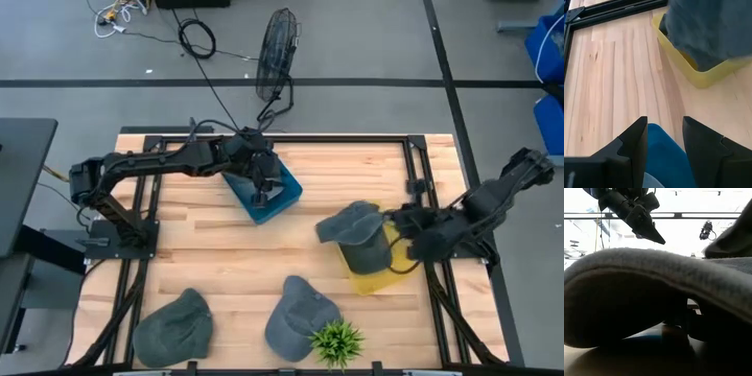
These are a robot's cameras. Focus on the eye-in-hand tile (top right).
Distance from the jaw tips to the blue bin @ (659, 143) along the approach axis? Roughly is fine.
16 centimetres.
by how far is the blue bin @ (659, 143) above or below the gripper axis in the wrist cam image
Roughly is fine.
13 centimetres down.
